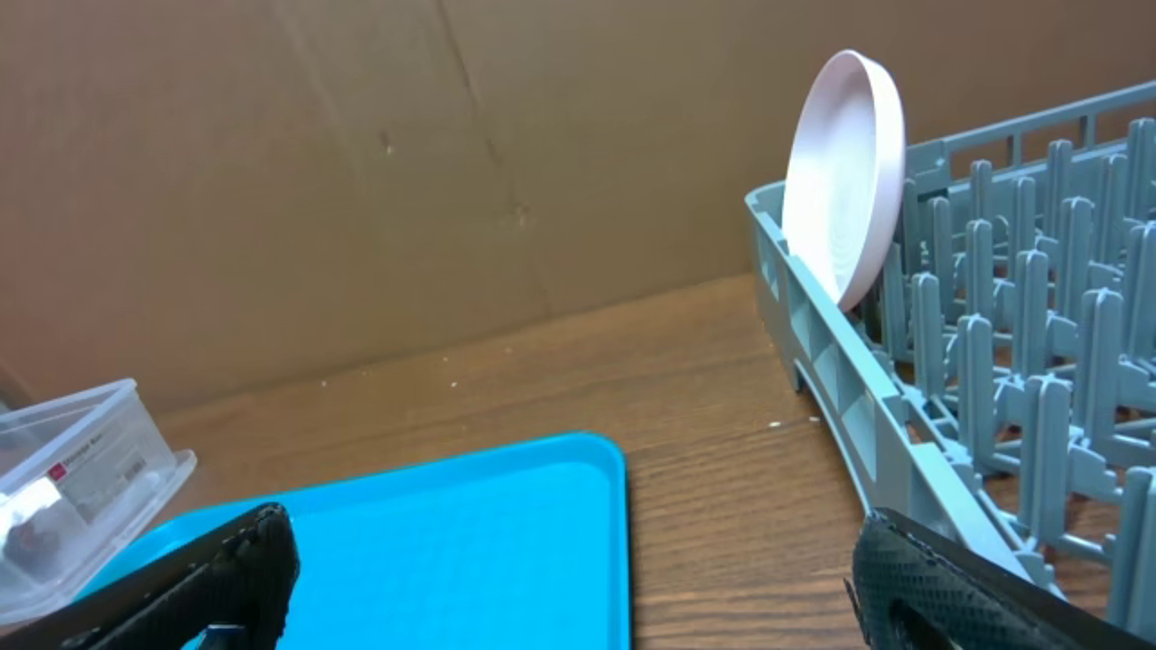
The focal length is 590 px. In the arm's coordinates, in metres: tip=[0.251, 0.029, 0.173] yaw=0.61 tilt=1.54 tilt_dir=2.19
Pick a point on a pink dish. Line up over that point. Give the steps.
Pink dish: pixel (846, 172)
Going straight down, the gripper lands: below the image
Gap right in the image ≈ 0.182 m
Gap up in the image ≈ 0.358 m
Image right, in the arm's axes = (cos(yaw), sin(yaw)) = (cos(0.61), sin(0.61)) = (0.820, 0.573)
Image up, in the arm's axes = (-sin(yaw), cos(yaw)) = (-0.573, 0.820)
Move = gap right × image right + gap up × image up = 0.182 × (0.820, 0.573) + 0.358 × (-0.573, 0.820) = (-0.056, 0.398) m
Target = tip + move = (0.251, 0.029) + (-0.056, 0.398) = (0.195, 0.427) m
Distance to move = √((-0.056)² + 0.398²) = 0.402 m
Lined up before moving (within 0.02 m)? 0.402 ≥ 0.02, so no
